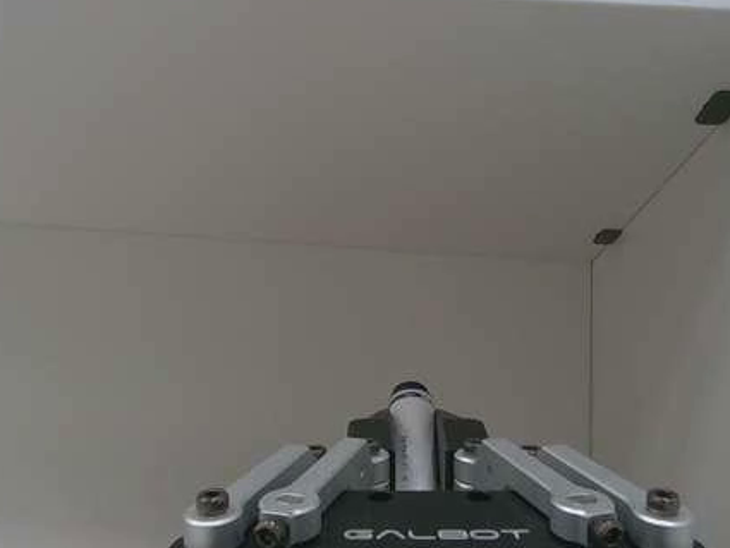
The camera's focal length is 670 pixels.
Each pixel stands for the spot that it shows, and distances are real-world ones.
What is the distance between point (449, 45) and point (215, 401), measured point to point? About 0.265 m
i need the depth for point (42, 191) About 0.372 m
how far apart point (622, 251) and point (73, 298) About 0.327 m
Check whether the distance from the camera to point (73, 298) exceeds 0.8 m. Return a boolean. False
Let me know the depth of point (215, 401). About 0.400 m
Quick one: depth of point (301, 397)? About 0.398 m
Can you tell me which is farther away, point (449, 45) or point (622, 251)? Point (622, 251)
